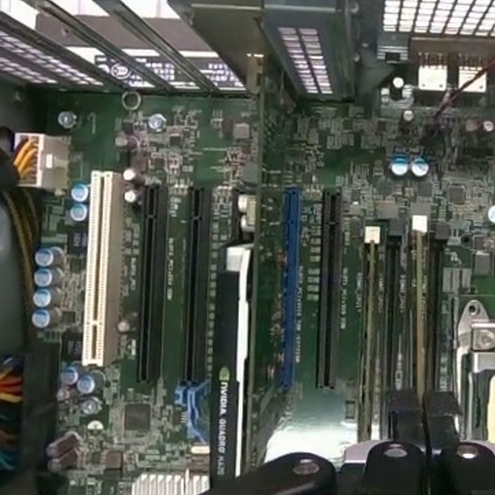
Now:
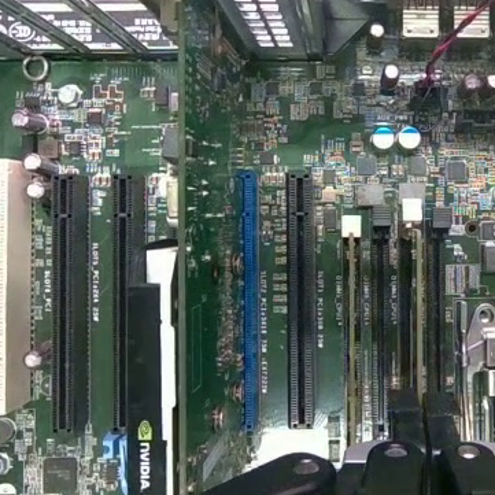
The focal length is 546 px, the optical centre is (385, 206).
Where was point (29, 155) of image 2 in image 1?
[127, 169]
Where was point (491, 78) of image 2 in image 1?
[486, 123]
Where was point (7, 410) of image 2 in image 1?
[103, 363]
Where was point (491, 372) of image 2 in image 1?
[476, 354]
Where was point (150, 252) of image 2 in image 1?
[229, 249]
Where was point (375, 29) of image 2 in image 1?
[396, 81]
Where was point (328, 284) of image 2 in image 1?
[351, 279]
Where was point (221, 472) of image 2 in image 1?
[268, 413]
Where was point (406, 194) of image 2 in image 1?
[415, 211]
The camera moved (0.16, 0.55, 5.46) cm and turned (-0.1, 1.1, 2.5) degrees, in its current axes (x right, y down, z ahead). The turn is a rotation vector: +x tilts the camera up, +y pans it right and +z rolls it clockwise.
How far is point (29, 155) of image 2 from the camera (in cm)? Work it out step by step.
In image 1: (127, 169)
Lens distortion: too large to triangulate
Depth ≈ 18.5 cm
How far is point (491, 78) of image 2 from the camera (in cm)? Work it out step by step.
In image 1: (486, 123)
Lens distortion: small
With the camera's turn undone = (486, 123) rotated by (0.1, -1.1, -2.5) degrees = (472, 118)
Shift in y = 118 - 78 = 40 px
Pixels from centre = 118 - 206 = -88 px
Depth = (focal length · move down - pixels from centre · move ahead) / shift = (546 · 0.55 - (-88) · 5.46) / 40 = (300.3 - (-480.48)) / 40 = 780.78 / 40 = 19.5 cm
